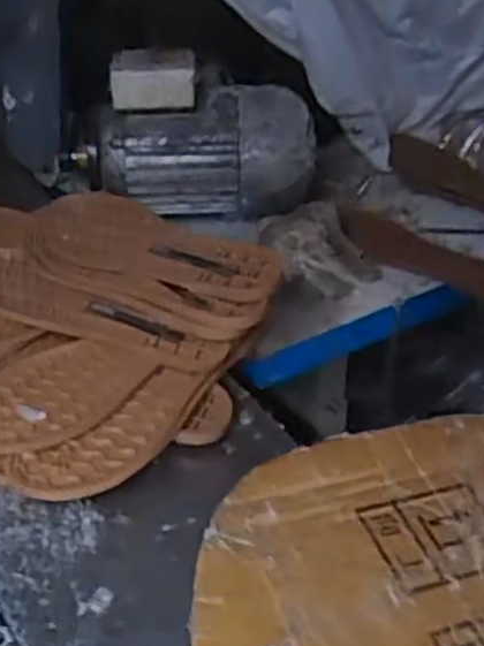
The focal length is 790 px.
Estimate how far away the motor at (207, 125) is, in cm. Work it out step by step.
Opposite edges: (67, 157), (316, 157)
Physical span ≈ 27.7 cm
Apparent span = 316 - 67 = 249 px
Distance from the camera = focal length * physical span / apparent span = 790 * 27.7 / 249 = 87.9 cm
